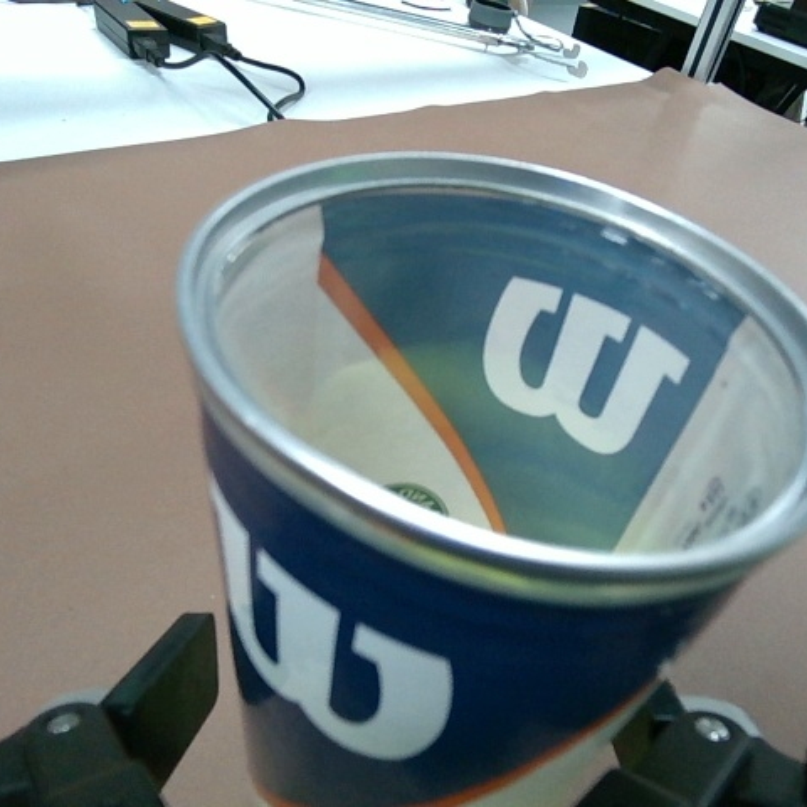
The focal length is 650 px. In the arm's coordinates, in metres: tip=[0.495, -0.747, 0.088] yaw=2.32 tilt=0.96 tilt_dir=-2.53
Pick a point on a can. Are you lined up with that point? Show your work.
Can: pixel (496, 506)
Spot straight below the gripper: (374, 785)
Offset right in the image ≈ 0.016 m
Offset up in the image ≈ 0.021 m
Image right, in the arm's axes = (cos(yaw), sin(yaw)) = (cos(2.32), sin(2.32)) = (-0.681, 0.732)
Image up, in the arm's axes = (-sin(yaw), cos(yaw)) = (-0.732, -0.681)
Move = offset right × image right + offset up × image up = 0.016 × (-0.681, 0.732) + 0.021 × (-0.732, -0.681) = (-0.026, -0.003) m
Target = tip + move = (0.495, -0.747) + (-0.026, -0.003) = (0.469, -0.750) m
Distance to move = √((-0.026)² + (-0.003)²) = 0.026 m
Lined up (within 0.02 m)? 0.026 ≥ 0.02, so no
